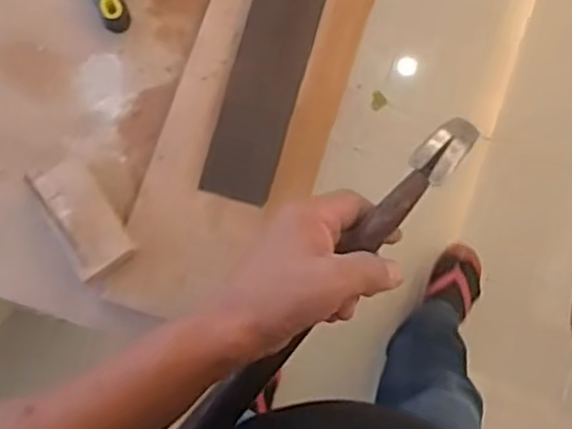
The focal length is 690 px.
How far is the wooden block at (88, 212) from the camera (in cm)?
59.3
